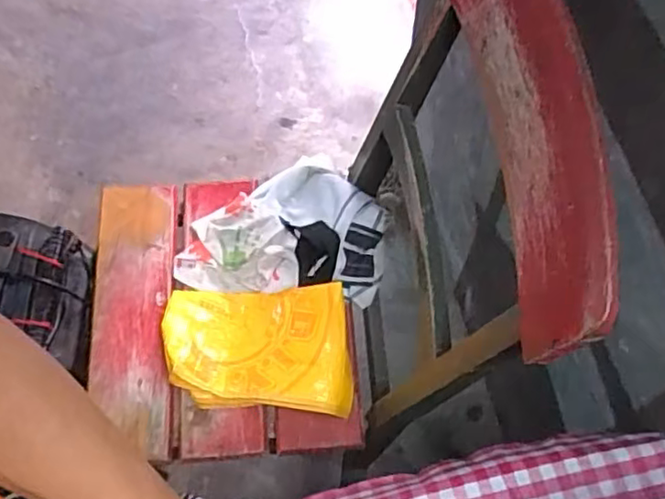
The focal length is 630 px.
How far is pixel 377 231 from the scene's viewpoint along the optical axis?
34.65 inches

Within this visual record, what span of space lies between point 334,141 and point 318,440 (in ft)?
2.601

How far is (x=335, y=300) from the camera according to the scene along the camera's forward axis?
32.88 inches

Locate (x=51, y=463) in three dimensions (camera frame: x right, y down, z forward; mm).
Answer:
(-152, 116, 343)

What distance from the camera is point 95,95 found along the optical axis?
1.536m

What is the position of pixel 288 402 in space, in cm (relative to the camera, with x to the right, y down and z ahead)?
(-5.6, 19.1, 79.3)

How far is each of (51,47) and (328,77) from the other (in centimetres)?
70.9

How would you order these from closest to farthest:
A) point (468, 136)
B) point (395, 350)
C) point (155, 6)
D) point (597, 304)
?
point (597, 304) < point (468, 136) < point (395, 350) < point (155, 6)

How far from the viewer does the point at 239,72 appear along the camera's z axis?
5.004 ft

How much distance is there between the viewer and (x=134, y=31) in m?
1.589

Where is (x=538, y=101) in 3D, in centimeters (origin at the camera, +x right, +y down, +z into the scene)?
(16.7, -12.0, 51.7)

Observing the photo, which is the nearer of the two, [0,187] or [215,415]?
[215,415]

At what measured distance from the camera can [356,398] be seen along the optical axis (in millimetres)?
859

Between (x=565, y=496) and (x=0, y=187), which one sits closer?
(x=565, y=496)

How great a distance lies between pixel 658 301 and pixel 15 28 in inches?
63.95

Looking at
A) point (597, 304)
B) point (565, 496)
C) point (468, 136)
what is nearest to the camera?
point (597, 304)

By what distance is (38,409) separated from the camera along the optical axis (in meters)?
0.337

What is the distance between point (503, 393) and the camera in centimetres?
117.0

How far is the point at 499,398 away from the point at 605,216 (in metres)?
0.801

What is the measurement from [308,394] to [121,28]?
1201 millimetres

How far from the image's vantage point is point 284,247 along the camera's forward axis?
89.0 centimetres

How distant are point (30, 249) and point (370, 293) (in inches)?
18.45

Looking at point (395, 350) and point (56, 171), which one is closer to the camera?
point (395, 350)
